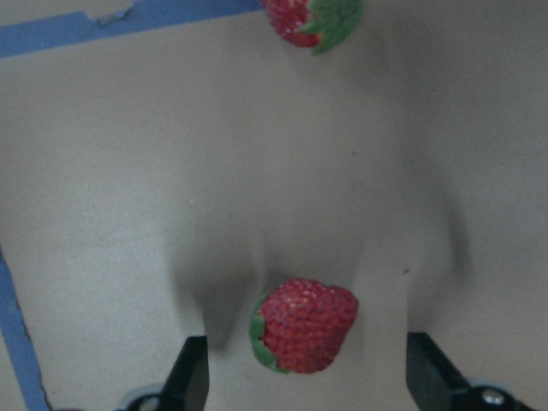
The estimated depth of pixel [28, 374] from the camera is 15.4 cm.
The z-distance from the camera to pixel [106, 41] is 13.7 cm.
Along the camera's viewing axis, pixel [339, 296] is 13.3 cm out.
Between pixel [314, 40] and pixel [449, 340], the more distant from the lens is pixel [449, 340].
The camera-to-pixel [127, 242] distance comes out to 14.8 cm.
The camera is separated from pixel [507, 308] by 16.2 cm.
